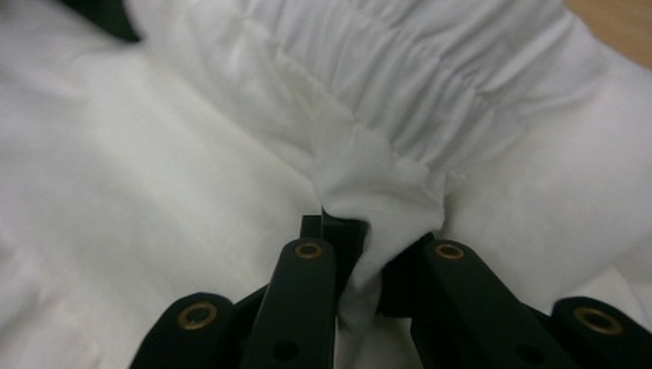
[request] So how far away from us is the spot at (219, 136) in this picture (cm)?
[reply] Roughly 14.3 centimetres from the viewpoint.
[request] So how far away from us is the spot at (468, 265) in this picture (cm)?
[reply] Roughly 6.9 centimetres from the viewpoint.
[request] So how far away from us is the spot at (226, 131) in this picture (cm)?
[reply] Roughly 14.3 centimetres from the viewpoint.
